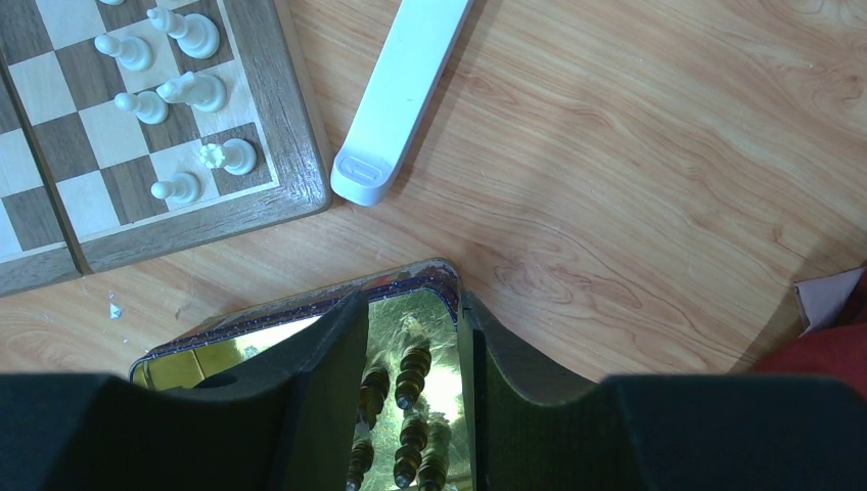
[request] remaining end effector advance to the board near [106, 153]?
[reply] I'd say 10.1 centimeters.
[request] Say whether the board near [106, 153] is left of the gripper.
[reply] yes
